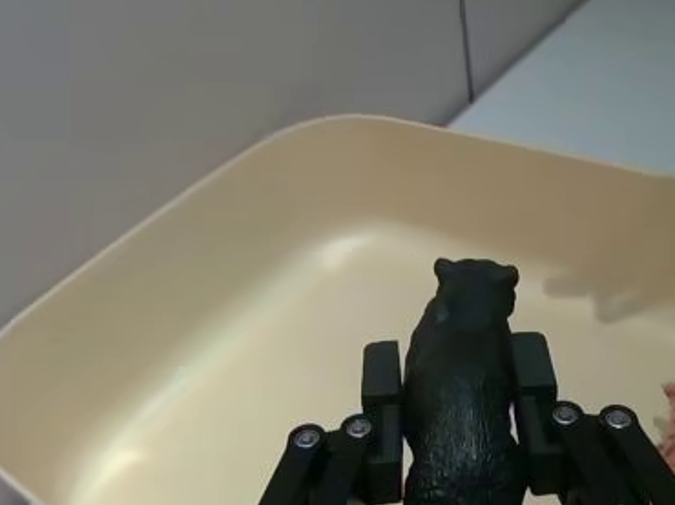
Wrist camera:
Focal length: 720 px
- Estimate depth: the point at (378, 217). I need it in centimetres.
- 41.8 centimetres
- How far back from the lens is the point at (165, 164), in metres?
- 0.341 metres
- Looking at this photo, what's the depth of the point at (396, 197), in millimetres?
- 405 millimetres
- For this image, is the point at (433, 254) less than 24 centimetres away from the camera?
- no
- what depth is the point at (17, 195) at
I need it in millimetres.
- 289 millimetres
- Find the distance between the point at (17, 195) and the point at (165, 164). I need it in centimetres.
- 7.0 centimetres
